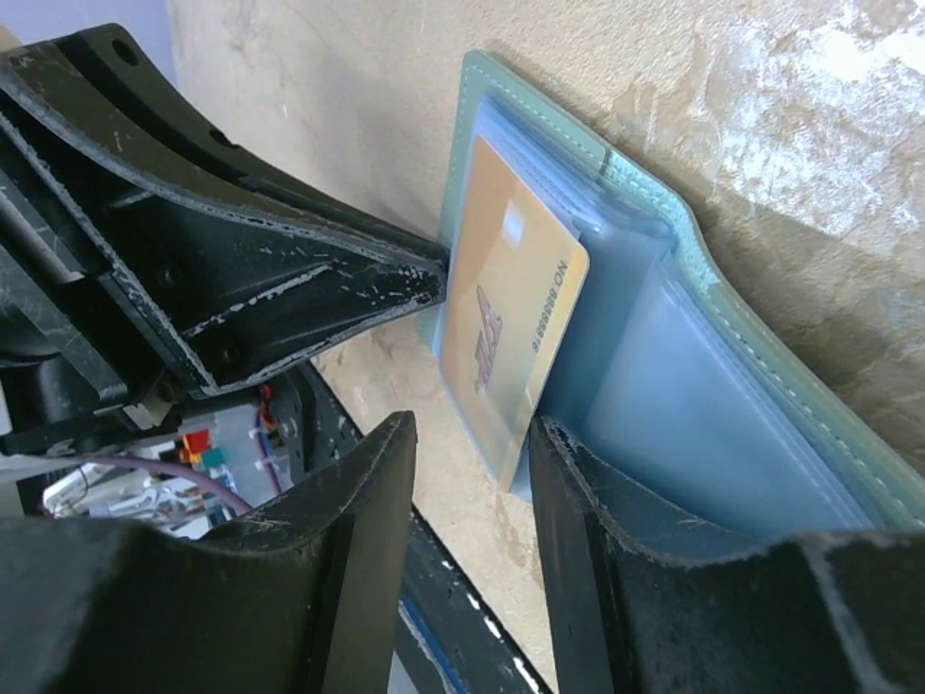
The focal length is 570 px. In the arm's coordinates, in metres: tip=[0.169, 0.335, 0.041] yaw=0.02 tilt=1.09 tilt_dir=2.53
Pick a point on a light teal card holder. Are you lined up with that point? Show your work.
Light teal card holder: at (672, 382)
Spot straight below the gripper: (507, 413)
Offset right in the image: about 0.046 m
Offset up in the image: about 0.024 m
Image right, in the arm's axes = (cos(yaw), sin(yaw)) = (cos(0.02), sin(0.02)) = (1.000, 0.020)
Image up, in the arm's axes = (-sin(yaw), cos(yaw)) = (-0.020, 1.000)
Move = offset right * image right + offset up * image up = 0.046 * (1.000, 0.020) + 0.024 * (-0.020, 1.000) = (0.046, 0.025) m
Goal = tip + move = (0.169, 0.335) + (0.046, 0.025) = (0.215, 0.360) m
Distance to move = sqrt(0.046^2 + 0.025^2) = 0.052 m
Lined up (within 0.02 m)? 0.052 >= 0.02, so no
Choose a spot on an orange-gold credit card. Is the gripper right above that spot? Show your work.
Orange-gold credit card: at (518, 273)
Spot straight below the gripper: (507, 413)
Offset right in the image: about 0.004 m
Offset up in the image: about 0.040 m
Image right, in the arm's axes = (cos(yaw), sin(yaw)) = (cos(0.02), sin(0.02)) = (1.000, 0.020)
Image up, in the arm's axes = (-sin(yaw), cos(yaw)) = (-0.020, 1.000)
Move = offset right * image right + offset up * image up = 0.004 * (1.000, 0.020) + 0.040 * (-0.020, 1.000) = (0.003, 0.040) m
Goal = tip + move = (0.169, 0.335) + (0.003, 0.040) = (0.172, 0.375) m
Distance to move = sqrt(0.003^2 + 0.040^2) = 0.040 m
Lined up (within 0.02 m)? 0.040 >= 0.02, so no
